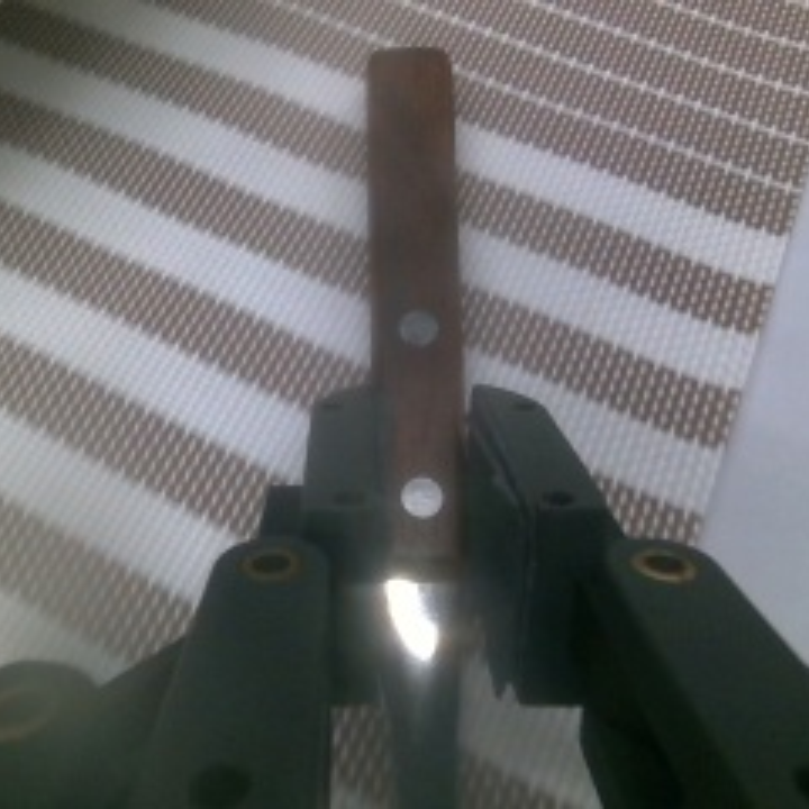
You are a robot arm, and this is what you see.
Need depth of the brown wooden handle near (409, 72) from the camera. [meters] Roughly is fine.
0.11 meters
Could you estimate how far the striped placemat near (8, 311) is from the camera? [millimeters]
124 millimeters
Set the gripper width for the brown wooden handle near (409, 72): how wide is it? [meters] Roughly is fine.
0.01 meters
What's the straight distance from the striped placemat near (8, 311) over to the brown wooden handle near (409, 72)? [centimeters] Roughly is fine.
8 centimeters
